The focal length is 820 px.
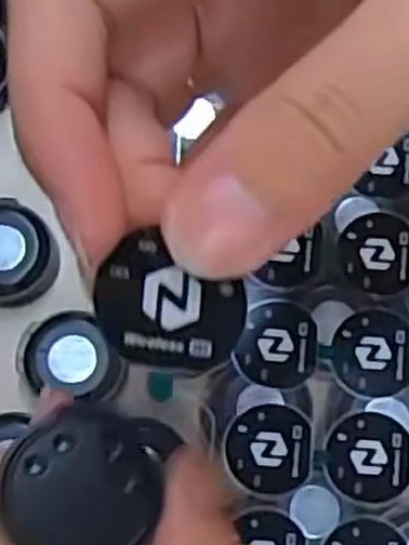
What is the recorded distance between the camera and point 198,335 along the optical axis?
128mm

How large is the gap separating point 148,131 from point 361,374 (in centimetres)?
11.0

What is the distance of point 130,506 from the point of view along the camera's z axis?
14.4 cm

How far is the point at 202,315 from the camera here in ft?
0.424

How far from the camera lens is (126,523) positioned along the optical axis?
0.467 ft

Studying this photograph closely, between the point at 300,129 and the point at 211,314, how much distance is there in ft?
0.103

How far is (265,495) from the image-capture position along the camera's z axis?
216 mm

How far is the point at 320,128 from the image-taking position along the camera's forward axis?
0.399 ft

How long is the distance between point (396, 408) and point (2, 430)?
4.31 inches

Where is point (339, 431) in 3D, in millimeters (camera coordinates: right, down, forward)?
(37, 44, 222)

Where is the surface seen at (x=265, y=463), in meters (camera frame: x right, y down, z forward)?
(0.017, 0.052, 0.219)

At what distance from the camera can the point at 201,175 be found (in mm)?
125

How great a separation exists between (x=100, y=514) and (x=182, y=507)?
1.5 centimetres

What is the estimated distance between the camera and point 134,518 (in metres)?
0.143

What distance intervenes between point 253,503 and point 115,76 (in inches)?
4.75

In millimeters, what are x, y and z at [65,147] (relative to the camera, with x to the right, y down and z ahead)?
(-21, -18, 124)

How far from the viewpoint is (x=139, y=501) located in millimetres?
145
